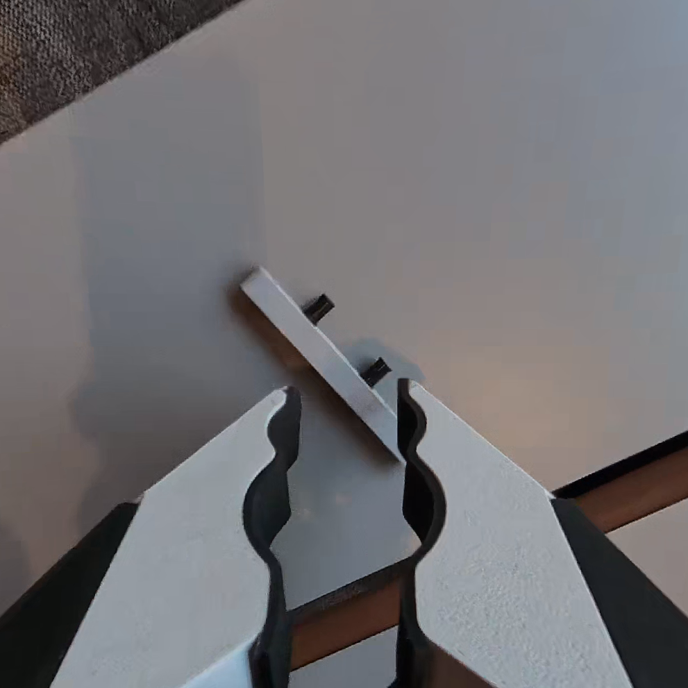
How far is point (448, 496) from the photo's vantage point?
92 millimetres

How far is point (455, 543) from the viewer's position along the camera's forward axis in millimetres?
81

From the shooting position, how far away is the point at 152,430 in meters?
0.166

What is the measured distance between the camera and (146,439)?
0.166 meters

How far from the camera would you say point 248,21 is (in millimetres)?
160

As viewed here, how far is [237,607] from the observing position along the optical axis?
0.232ft

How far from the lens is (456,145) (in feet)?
0.530

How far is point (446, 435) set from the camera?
10.9cm

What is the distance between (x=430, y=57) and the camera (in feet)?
0.527
